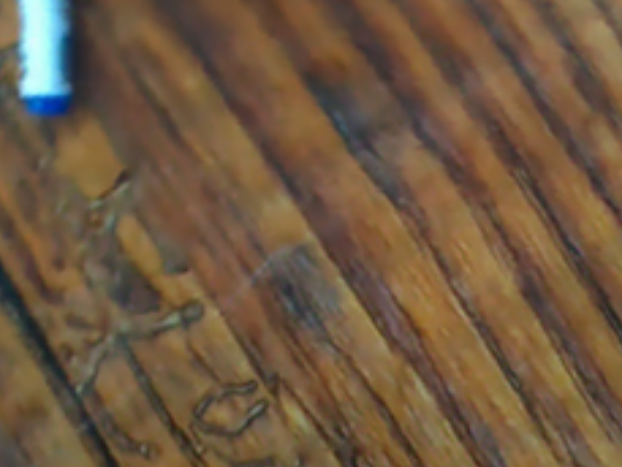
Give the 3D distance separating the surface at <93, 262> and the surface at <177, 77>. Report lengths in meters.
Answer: Around 0.07 meters
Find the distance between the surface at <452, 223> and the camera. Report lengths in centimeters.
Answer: Around 43 centimeters
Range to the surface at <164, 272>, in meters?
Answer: Around 0.43 meters
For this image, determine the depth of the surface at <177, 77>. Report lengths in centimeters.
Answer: Around 43 centimeters
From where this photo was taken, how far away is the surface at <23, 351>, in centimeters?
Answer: Around 44 centimeters
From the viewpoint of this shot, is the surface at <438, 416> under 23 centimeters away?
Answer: No
